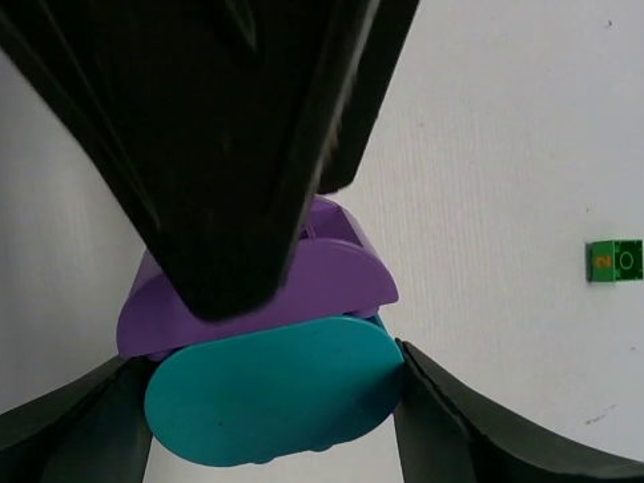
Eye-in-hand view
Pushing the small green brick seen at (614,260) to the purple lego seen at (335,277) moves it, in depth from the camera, closer
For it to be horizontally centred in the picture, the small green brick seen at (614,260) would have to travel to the left.
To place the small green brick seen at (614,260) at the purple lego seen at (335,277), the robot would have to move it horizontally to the left in the image.
